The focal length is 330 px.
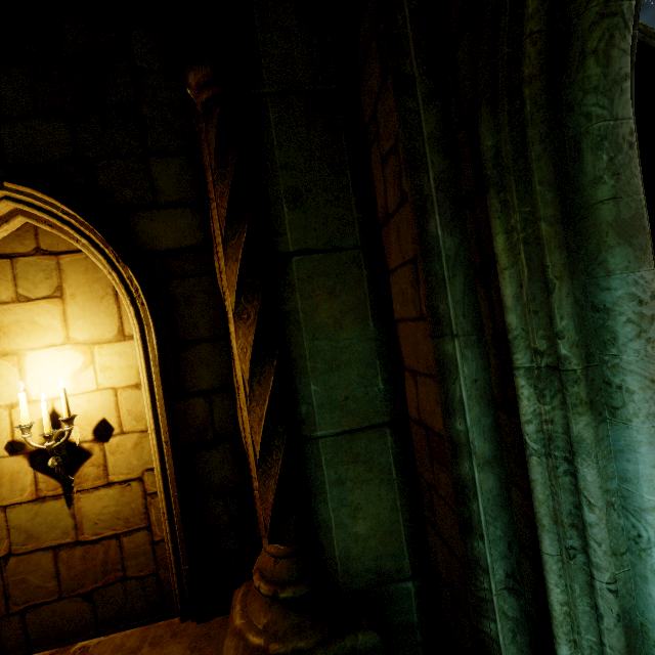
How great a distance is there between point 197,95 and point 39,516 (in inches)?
153

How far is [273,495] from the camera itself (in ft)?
8.43

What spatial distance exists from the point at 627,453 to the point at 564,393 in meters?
0.27

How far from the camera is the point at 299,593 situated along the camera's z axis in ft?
7.95

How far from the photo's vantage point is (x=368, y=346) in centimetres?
255

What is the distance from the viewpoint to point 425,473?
2.27 m

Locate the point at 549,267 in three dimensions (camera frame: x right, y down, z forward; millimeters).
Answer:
(778, -210, 1149)

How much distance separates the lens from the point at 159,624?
2.89 m

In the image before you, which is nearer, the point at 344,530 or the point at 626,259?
the point at 626,259

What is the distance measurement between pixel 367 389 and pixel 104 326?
2484mm

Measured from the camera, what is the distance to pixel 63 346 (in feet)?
9.82

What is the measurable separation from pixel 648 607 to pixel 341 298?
2.09 metres

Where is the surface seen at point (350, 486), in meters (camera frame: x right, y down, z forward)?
(0.18, 1.22, 2.51)

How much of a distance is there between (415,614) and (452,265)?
2700 millimetres

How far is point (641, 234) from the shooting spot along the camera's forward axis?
106 cm

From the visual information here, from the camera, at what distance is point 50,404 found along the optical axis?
2965mm

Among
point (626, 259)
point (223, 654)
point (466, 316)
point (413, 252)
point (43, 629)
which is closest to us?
point (626, 259)

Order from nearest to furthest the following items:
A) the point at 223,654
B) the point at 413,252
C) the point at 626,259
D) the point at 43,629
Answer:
the point at 626,259 → the point at 413,252 → the point at 223,654 → the point at 43,629

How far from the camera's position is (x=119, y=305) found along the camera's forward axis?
3.07 meters

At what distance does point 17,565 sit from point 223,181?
381 centimetres

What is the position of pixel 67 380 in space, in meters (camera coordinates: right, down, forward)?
(-2.38, 0.48, 2.99)

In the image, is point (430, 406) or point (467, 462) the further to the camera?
point (430, 406)

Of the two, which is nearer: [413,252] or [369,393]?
[413,252]
